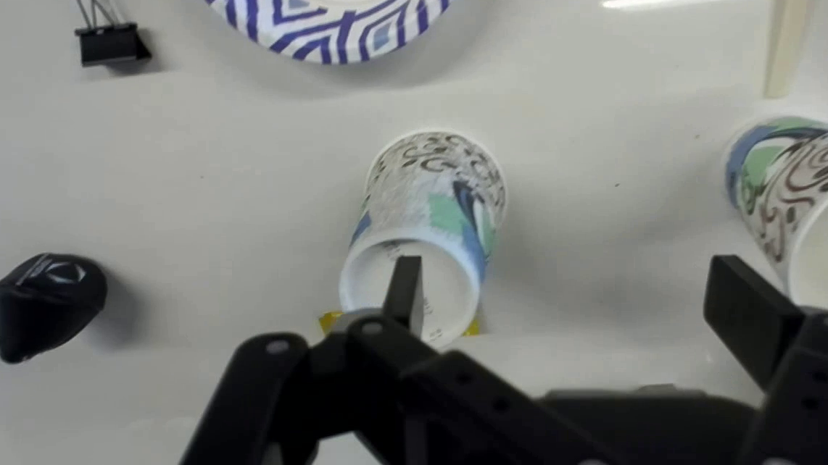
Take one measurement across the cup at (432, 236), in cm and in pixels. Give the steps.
True span ≈ 6.3 cm
Edges: (360, 215), (491, 253)
Span in pixels = √((491 − 360)² + (253 − 215)²) = 136 px
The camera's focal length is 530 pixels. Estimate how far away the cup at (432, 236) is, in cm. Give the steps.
Depth = focal length × true span / span in pixels = 530 × 6.3 / 136 = 24.6 cm
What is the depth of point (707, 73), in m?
0.288
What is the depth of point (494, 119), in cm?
30.5
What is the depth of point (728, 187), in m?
0.300
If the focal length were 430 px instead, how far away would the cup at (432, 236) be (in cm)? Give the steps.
Depth = focal length × true span / span in pixels = 430 × 6.3 / 136 = 19.9 cm
